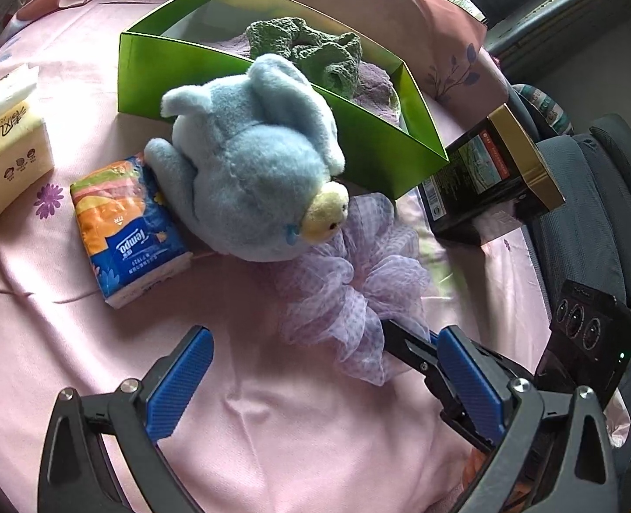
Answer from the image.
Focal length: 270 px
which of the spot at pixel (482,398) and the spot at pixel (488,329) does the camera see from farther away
spot at pixel (488,329)
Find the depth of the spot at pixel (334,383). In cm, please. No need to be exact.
16
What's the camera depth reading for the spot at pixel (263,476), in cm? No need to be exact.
11
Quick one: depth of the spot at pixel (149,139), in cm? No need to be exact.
15
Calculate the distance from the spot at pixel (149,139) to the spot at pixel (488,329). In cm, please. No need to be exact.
38
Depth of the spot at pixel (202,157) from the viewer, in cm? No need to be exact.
11
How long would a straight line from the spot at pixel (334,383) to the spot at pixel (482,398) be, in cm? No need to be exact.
11
